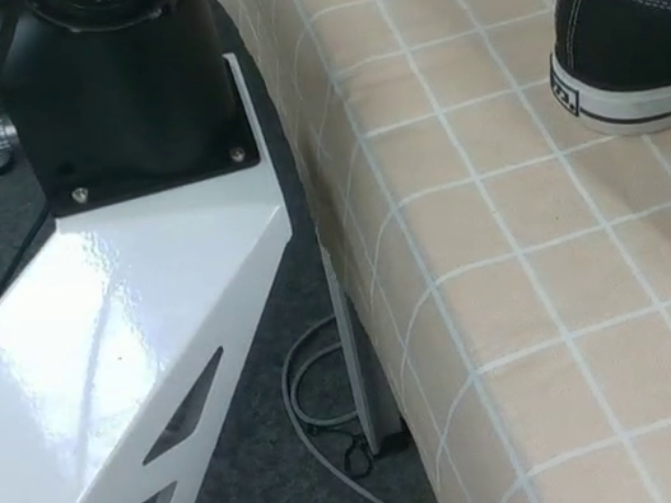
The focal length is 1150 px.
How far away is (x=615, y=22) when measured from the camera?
47.3 cm

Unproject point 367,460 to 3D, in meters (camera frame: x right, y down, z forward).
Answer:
(0.037, 0.237, 1.320)

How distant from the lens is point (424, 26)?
1.933 ft

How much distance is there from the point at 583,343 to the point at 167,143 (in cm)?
20.3

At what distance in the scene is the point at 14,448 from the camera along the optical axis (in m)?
0.481

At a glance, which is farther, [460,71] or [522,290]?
[460,71]

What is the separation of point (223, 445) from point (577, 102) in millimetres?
924

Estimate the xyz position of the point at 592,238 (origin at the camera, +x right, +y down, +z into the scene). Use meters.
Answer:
(0.108, -0.005, 0.477)

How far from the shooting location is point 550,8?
586 millimetres

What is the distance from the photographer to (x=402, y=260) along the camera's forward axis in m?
0.491

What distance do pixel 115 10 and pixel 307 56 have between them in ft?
0.544

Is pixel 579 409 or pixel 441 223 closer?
pixel 579 409

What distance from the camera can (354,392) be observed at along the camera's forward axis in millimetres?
1280

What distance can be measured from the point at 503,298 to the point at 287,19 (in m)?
0.242

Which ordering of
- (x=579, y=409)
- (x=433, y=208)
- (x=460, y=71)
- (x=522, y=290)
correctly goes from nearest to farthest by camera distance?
(x=579, y=409)
(x=522, y=290)
(x=433, y=208)
(x=460, y=71)

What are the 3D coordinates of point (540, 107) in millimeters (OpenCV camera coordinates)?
(96, -68, 536)

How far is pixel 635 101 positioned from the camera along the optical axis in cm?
49.8

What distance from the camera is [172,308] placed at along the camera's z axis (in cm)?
50.5

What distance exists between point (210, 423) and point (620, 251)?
210mm

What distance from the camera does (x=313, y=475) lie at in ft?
4.332

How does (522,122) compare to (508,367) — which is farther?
(522,122)

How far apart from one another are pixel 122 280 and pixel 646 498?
242 mm

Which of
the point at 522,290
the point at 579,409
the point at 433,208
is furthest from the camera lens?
the point at 433,208
